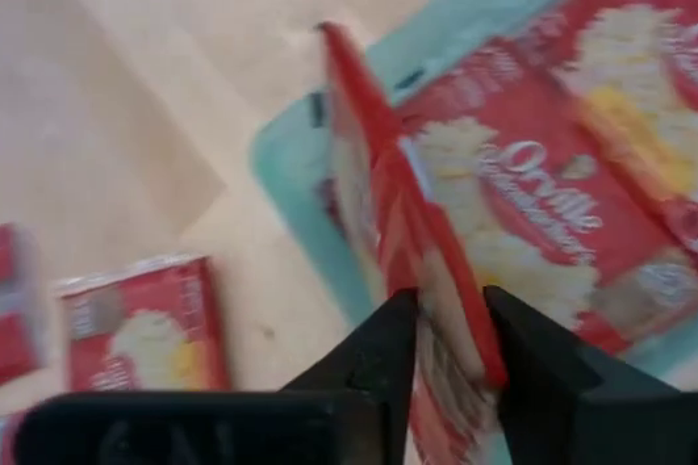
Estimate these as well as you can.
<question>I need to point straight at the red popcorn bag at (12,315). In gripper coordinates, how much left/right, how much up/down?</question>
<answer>10.7 inches left and 3.8 inches down</answer>
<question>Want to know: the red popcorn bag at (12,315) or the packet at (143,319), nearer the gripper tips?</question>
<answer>packet</answer>
